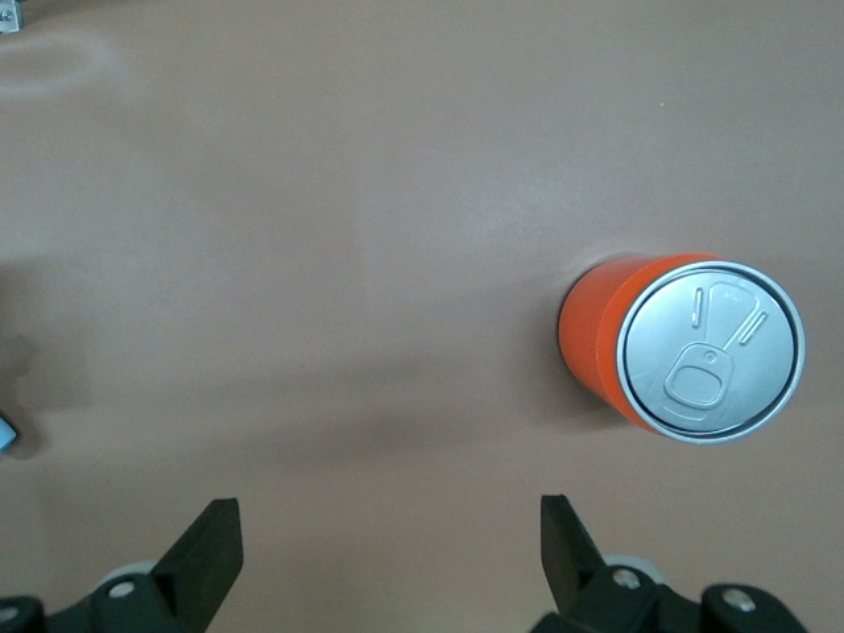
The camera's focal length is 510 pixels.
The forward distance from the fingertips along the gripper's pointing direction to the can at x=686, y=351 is 11.4 inches.
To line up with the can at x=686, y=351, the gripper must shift right.
